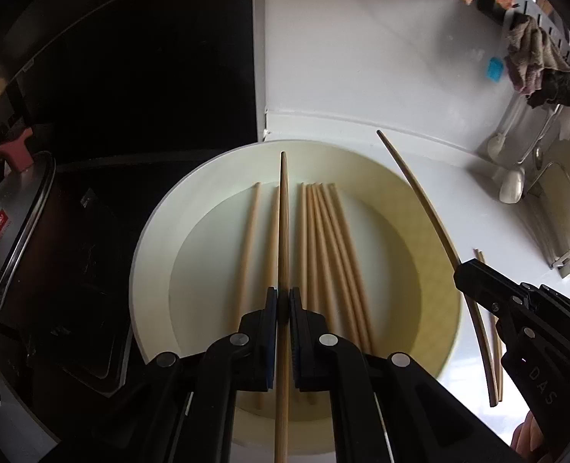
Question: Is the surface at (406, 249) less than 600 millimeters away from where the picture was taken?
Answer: yes

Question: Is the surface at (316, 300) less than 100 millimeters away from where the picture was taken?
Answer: no

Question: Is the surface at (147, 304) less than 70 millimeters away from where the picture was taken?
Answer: no

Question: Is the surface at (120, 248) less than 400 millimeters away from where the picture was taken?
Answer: yes

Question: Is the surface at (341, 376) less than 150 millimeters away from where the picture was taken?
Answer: yes

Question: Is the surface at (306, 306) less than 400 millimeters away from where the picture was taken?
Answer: yes

